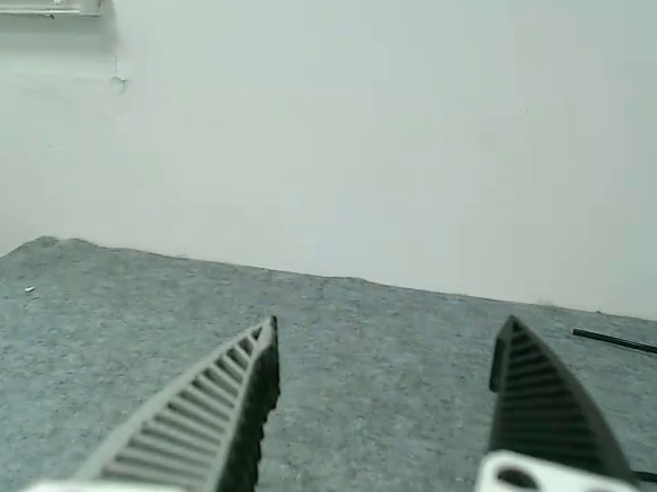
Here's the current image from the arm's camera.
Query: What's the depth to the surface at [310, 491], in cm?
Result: 29.2 cm
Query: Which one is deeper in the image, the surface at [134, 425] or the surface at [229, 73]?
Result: the surface at [229, 73]
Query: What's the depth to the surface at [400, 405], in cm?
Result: 35.6 cm
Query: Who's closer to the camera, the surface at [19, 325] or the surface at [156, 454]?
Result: the surface at [156, 454]
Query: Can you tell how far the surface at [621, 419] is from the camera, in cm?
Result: 34.9 cm
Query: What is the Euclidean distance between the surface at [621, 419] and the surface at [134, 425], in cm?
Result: 36.1 cm
